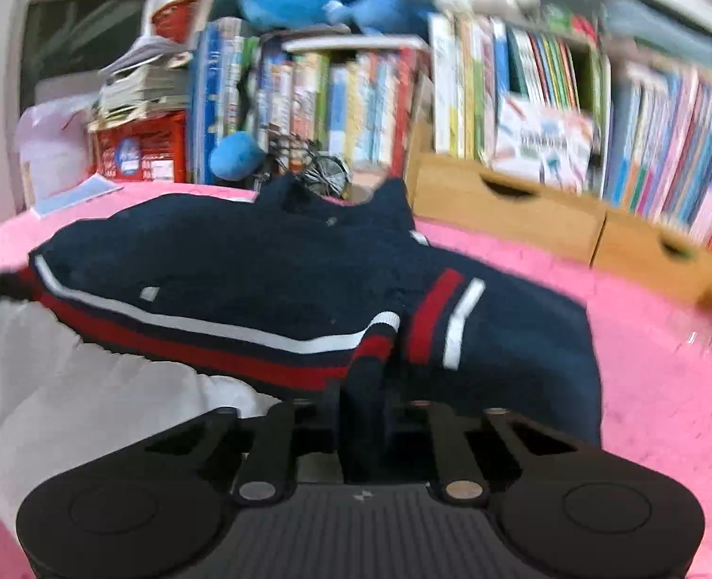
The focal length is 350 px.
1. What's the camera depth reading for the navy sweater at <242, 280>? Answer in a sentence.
I'd say 23.3 cm.
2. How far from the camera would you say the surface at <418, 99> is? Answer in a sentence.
It's roughly 38.4 cm from the lens.
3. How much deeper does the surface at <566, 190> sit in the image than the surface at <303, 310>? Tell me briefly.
12.6 cm farther.
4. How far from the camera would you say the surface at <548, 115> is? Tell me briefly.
31.6 cm, roughly.
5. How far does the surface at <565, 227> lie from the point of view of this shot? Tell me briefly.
Roughly 35.4 cm.
